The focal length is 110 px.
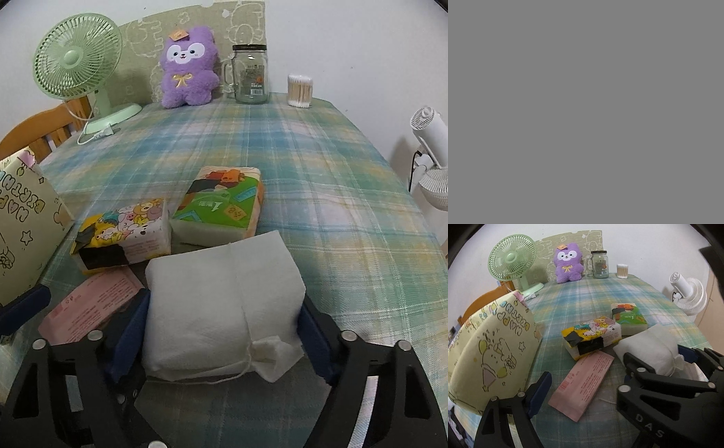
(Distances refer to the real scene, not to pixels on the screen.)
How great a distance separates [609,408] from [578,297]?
275 mm

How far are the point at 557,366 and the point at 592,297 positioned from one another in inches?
8.37

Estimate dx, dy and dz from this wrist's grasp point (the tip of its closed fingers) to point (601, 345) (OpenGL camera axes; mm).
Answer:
(18, 34, -3)

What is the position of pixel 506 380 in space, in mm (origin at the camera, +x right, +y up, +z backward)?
(-86, -39, -85)

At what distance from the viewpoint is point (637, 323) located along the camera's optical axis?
146mm

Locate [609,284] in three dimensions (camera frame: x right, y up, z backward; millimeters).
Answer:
(81, 225, -346)

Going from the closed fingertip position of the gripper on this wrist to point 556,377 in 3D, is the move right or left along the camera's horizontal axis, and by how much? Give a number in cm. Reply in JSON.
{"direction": "left", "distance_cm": 4.0}

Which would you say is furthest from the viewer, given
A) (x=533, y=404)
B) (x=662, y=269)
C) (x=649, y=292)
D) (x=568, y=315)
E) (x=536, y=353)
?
(x=662, y=269)

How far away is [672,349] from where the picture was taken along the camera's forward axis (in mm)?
101

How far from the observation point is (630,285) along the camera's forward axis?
0.332m

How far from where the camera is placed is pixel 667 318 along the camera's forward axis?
188 millimetres

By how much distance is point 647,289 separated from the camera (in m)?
0.309

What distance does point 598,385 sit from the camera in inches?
4.30

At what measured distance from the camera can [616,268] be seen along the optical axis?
468mm

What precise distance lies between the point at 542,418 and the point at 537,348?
10.8 cm

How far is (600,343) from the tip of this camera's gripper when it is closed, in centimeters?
4.0

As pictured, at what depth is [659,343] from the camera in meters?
0.111

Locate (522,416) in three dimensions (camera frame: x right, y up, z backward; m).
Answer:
(-0.042, -0.047, -0.047)

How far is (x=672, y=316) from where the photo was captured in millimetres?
192

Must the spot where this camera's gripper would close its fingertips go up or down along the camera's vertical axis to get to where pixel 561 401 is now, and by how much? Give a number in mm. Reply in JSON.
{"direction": "down", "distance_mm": 25}

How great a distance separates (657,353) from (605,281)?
39.5 centimetres

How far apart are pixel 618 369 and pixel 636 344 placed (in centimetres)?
3.9

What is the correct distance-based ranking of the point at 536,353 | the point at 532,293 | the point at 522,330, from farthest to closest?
1. the point at 532,293
2. the point at 536,353
3. the point at 522,330

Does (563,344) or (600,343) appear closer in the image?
(600,343)

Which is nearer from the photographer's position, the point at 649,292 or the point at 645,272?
the point at 649,292

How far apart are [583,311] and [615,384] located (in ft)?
0.550

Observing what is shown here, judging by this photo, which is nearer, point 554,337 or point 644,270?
point 554,337
